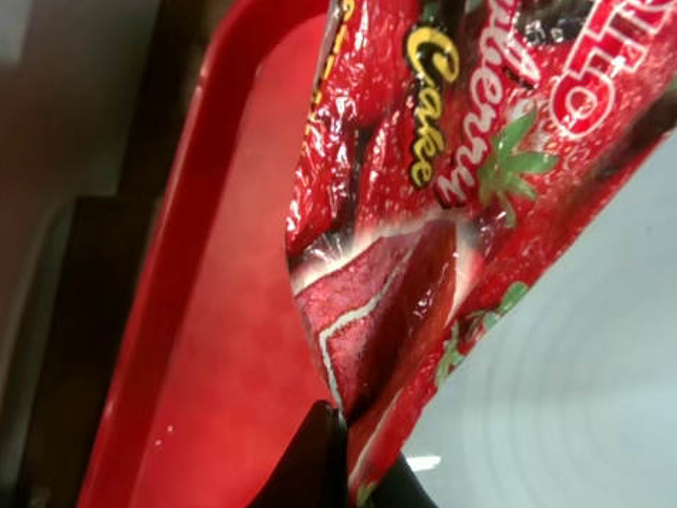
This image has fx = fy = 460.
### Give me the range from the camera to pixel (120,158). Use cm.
about 20 cm

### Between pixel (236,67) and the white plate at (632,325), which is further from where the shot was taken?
pixel (236,67)

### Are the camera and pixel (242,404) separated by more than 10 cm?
yes

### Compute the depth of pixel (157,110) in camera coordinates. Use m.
about 0.19 m

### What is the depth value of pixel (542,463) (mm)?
about 157 mm

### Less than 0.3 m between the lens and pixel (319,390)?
yes

